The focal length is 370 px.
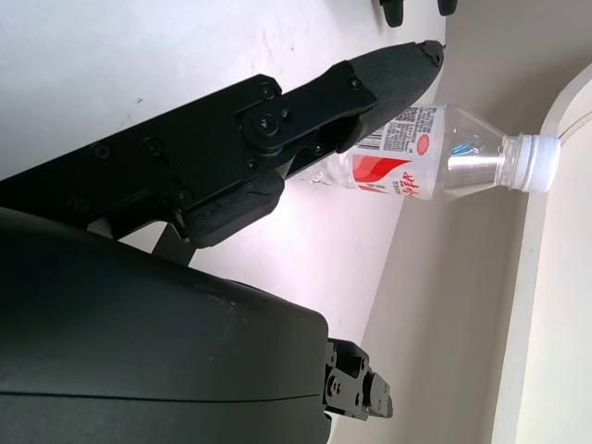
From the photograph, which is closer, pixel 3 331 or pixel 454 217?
pixel 3 331

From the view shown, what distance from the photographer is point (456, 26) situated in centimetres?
92.6

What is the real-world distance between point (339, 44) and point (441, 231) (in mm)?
564

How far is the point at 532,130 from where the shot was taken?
855 mm

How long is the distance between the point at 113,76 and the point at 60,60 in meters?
0.020

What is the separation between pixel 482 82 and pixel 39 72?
0.995m

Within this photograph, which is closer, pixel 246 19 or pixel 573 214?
pixel 246 19

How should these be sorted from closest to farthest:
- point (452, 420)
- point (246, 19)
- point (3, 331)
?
point (3, 331) < point (246, 19) < point (452, 420)

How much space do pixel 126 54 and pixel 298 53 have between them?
14.8 cm

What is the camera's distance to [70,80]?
0.122m

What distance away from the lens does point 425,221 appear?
2.585 ft

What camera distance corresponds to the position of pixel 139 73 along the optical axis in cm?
14.6

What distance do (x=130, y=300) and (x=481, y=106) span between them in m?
1.010

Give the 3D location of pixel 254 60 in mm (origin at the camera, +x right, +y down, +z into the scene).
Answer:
(-29, -97, 216)

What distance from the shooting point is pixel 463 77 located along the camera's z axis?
0.914 metres

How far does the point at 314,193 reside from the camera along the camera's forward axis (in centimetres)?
35.1

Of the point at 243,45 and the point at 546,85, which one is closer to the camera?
the point at 243,45

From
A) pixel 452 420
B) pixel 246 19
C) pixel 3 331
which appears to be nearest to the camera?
pixel 3 331

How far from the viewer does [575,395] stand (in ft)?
2.106

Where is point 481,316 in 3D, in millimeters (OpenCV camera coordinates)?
(364, 193, 741)

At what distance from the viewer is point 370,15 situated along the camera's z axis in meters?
0.368

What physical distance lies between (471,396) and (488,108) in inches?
26.09

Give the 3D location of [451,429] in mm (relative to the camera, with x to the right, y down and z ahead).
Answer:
(291, 406, 708)
